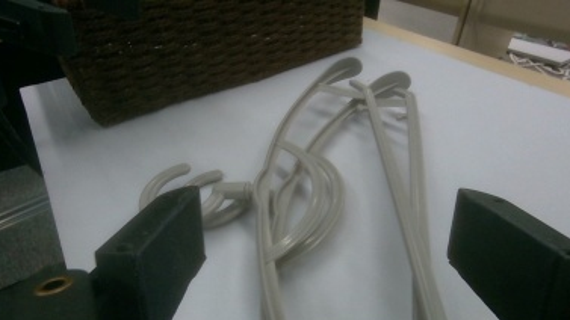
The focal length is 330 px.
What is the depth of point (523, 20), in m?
1.392
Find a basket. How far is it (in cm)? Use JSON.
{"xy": [201, 47], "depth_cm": 35.3}
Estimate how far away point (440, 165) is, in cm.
28.7
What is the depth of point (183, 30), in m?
0.335
